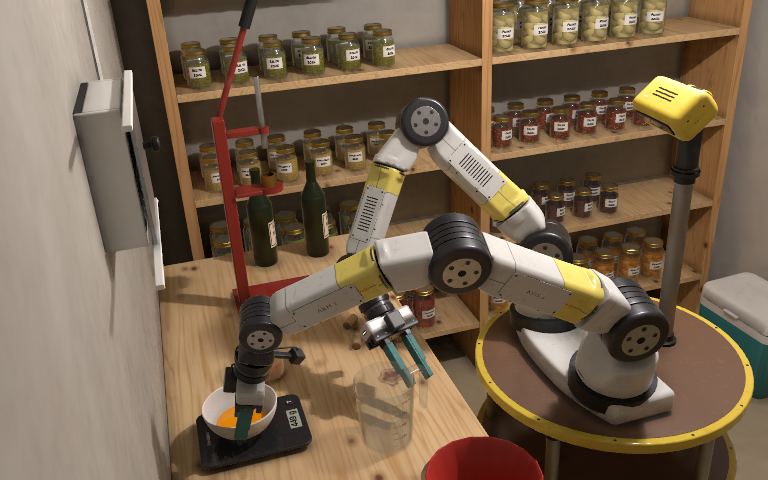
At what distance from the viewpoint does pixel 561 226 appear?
65.07 inches

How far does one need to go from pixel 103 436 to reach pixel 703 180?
113.90 inches

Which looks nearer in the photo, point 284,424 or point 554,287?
point 554,287

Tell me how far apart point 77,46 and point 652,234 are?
2.874 metres

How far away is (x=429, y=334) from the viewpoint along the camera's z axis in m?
2.902

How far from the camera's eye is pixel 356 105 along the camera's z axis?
2749mm

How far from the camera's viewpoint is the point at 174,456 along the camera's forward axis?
1.472m

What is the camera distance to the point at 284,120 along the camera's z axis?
2.690 m

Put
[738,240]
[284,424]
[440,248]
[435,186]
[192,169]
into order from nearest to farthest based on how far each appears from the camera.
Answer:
[440,248]
[284,424]
[192,169]
[435,186]
[738,240]

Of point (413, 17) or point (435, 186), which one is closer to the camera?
point (413, 17)

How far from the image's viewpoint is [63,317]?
2.134ft

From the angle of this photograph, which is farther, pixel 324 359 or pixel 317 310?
pixel 324 359

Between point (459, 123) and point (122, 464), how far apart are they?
2.153 metres

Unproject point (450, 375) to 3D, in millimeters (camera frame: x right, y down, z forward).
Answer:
(276, 562, 3059)

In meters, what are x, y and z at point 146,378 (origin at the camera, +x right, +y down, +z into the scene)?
(-0.423, 0.247, 1.312)

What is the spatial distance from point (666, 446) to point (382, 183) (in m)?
0.751

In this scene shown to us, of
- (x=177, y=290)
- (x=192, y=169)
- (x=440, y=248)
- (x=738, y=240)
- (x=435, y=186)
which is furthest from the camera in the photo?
(x=738, y=240)

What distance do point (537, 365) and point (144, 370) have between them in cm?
80.9

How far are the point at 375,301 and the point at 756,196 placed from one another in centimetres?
220.1

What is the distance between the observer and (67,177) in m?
0.817

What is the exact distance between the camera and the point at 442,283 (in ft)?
3.873

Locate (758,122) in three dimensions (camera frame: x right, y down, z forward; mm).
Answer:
(1512, -474, 2975)

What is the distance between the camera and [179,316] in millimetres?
1960
